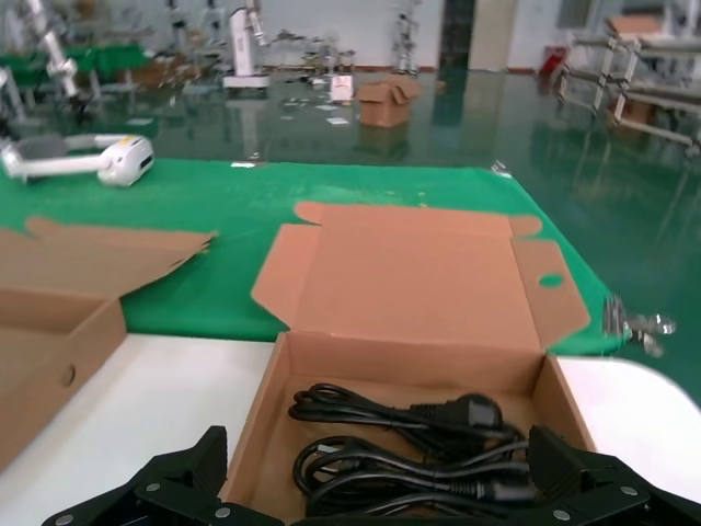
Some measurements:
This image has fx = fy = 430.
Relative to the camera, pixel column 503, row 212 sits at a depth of 748 mm.
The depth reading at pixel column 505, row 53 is 5916 mm.
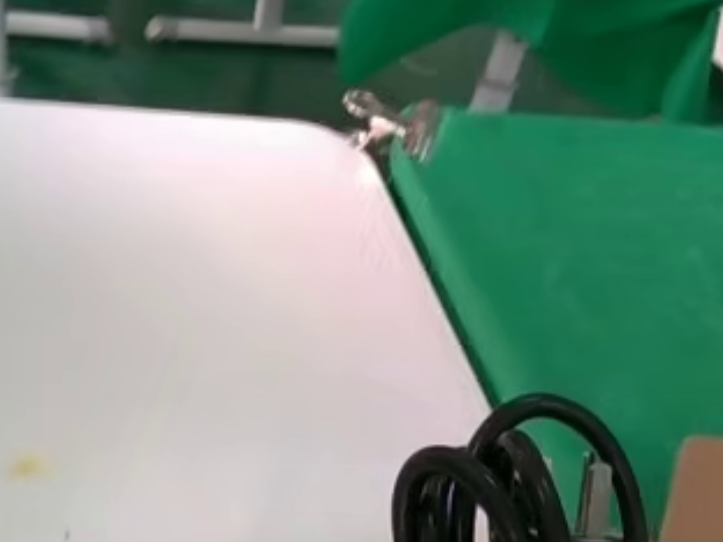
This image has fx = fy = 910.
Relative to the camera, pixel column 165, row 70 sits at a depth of 2200 mm.
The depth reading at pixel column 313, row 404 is 448 mm.
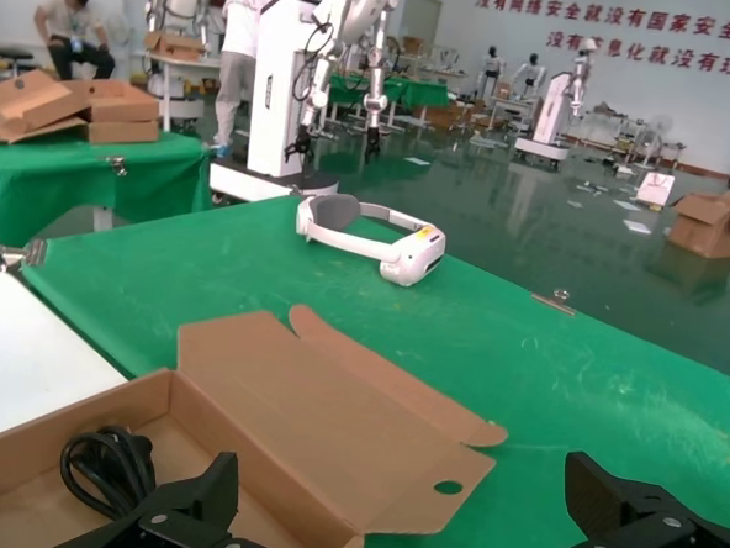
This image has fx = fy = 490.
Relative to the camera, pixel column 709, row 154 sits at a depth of 5248 mm.
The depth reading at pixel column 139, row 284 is 646 mm.
